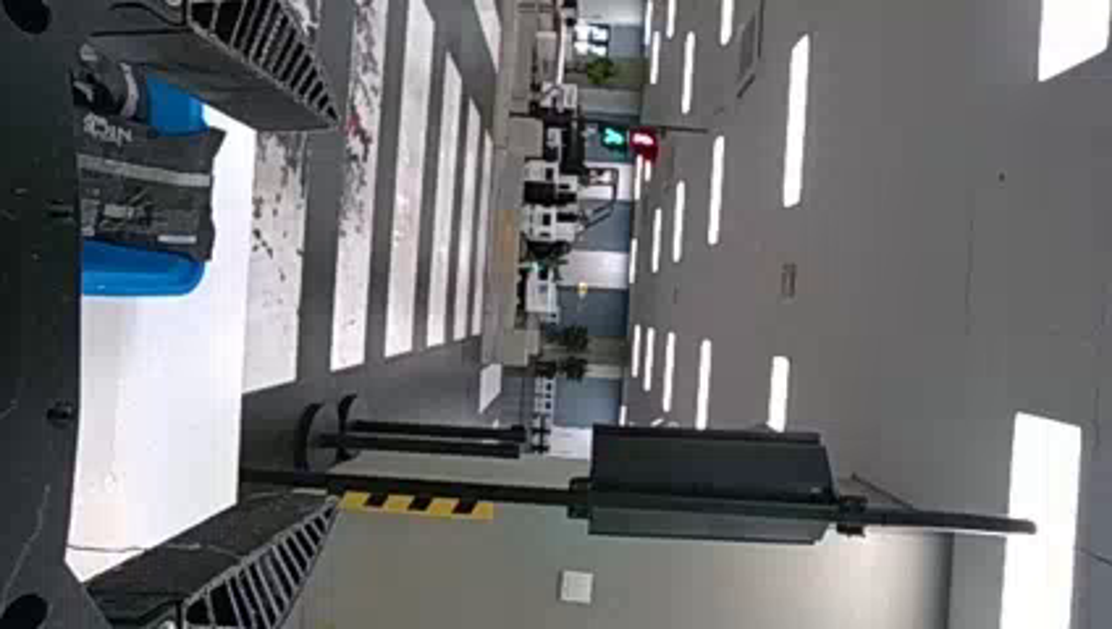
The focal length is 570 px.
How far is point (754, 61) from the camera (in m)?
5.467
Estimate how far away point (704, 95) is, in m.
7.542
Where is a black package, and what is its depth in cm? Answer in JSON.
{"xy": [145, 171], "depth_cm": 35.2}
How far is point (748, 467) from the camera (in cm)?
167.3
